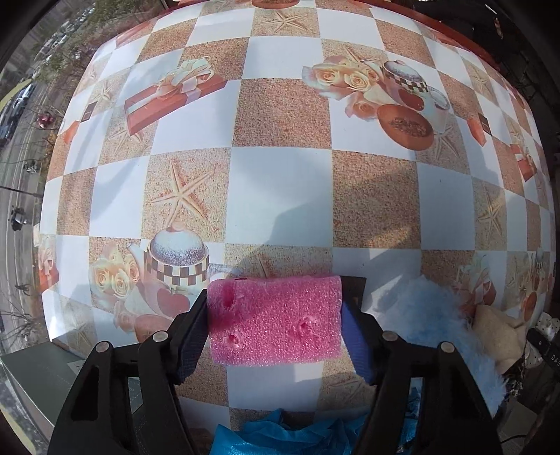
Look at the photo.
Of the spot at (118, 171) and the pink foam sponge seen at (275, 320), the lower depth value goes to the pink foam sponge seen at (275, 320).
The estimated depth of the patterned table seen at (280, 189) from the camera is 5 in.
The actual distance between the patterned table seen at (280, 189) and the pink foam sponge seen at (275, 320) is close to 3 in.
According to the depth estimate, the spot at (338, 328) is 4 in from the camera.
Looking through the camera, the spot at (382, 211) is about 5 in away.
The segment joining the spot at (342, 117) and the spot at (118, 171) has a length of 7 in.
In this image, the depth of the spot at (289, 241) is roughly 5 in.
